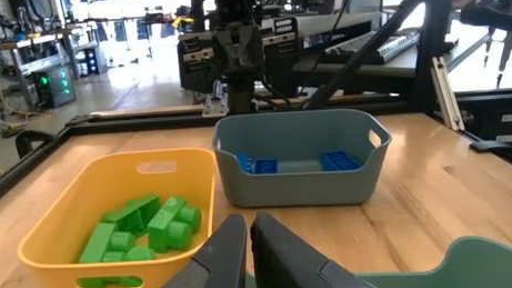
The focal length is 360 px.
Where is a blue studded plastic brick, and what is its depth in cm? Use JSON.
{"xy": [337, 159], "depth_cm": 49.6}
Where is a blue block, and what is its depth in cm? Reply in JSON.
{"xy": [264, 165], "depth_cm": 49.5}
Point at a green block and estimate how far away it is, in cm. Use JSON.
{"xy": [97, 246], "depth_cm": 34.2}
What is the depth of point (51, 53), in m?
5.042
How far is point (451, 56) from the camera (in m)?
0.843
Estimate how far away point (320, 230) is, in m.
0.389
